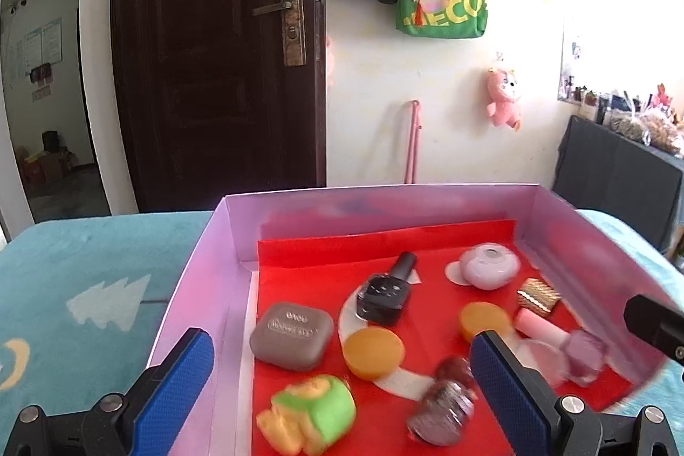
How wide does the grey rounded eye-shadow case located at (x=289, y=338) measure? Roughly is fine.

Roughly 5 cm.

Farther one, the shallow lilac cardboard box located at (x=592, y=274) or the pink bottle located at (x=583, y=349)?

The shallow lilac cardboard box.

